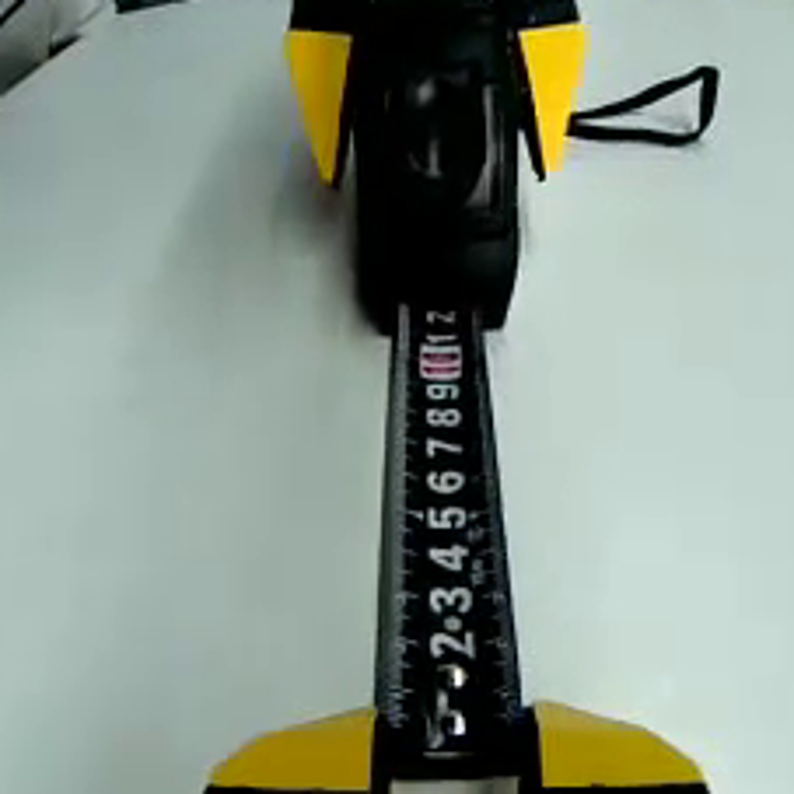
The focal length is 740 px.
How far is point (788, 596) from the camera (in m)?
0.142
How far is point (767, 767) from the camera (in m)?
0.114
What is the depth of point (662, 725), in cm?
12.3
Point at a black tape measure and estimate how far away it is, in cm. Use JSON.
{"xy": [445, 669], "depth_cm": 12.3}
